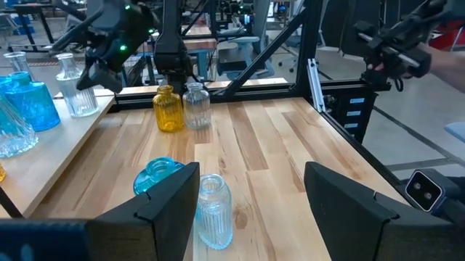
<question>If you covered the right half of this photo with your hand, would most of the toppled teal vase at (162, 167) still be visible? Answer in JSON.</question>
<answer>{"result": "yes"}</answer>
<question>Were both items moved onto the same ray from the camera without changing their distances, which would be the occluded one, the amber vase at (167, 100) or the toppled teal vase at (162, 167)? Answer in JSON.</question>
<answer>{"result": "the amber vase"}</answer>
